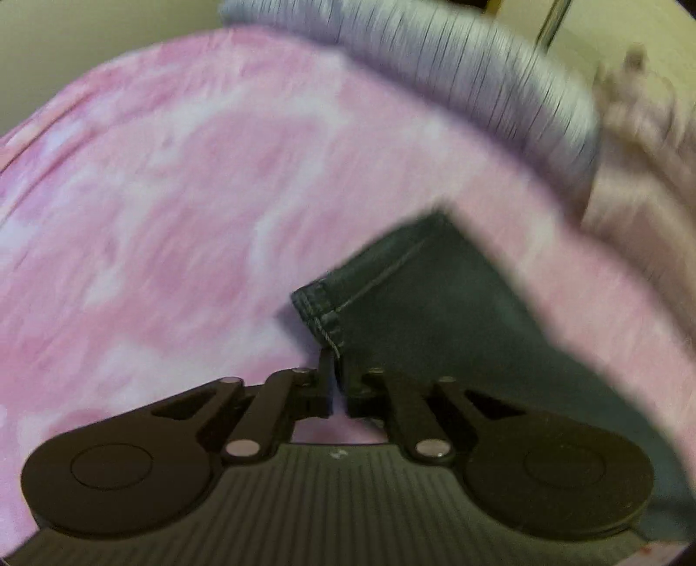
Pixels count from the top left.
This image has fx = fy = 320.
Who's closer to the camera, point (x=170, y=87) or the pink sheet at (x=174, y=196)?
the pink sheet at (x=174, y=196)
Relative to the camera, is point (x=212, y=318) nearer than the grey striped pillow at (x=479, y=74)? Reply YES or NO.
YES
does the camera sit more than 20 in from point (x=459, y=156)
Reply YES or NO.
NO
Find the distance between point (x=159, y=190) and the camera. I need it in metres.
about 0.192 m
